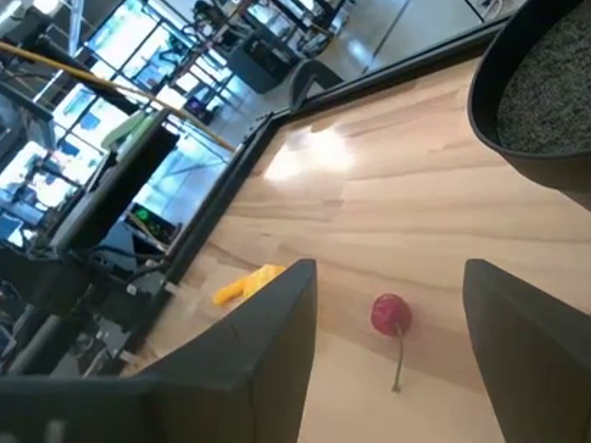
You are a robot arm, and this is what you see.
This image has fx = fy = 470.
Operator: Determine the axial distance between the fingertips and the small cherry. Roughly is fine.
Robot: 0.15 m.
